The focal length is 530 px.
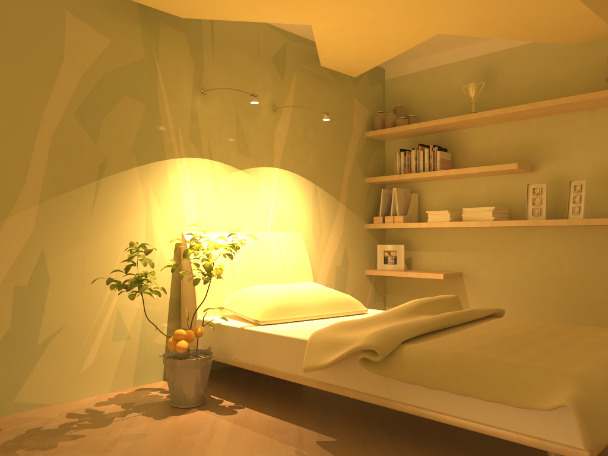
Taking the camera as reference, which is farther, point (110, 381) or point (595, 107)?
point (595, 107)

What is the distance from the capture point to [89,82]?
2854 millimetres

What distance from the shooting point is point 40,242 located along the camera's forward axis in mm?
2662

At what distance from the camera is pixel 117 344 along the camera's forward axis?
2948 millimetres

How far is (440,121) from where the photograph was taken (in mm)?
4086

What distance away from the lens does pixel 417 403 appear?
2.03m

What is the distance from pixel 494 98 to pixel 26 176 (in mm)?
3305

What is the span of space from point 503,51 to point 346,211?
173 centimetres

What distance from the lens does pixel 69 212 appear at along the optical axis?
277cm

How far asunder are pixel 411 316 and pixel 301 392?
2.43 ft

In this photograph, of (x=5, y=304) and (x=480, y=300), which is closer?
(x=5, y=304)

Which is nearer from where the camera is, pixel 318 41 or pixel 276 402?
pixel 276 402

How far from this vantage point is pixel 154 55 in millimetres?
3140

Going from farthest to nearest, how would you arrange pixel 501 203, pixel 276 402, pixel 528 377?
pixel 501 203 → pixel 276 402 → pixel 528 377

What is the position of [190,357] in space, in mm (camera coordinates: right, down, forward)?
(-576, 660, 2680)

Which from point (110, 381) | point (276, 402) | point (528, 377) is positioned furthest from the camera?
point (110, 381)

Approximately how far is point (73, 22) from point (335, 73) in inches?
84.1

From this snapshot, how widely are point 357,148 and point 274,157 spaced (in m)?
0.98

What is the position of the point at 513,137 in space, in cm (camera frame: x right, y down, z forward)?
(159, -69, 399)

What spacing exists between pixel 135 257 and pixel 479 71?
299 cm

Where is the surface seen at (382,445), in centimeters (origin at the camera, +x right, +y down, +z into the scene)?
(32, 90, 217)

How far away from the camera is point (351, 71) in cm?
411

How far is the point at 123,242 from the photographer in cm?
298
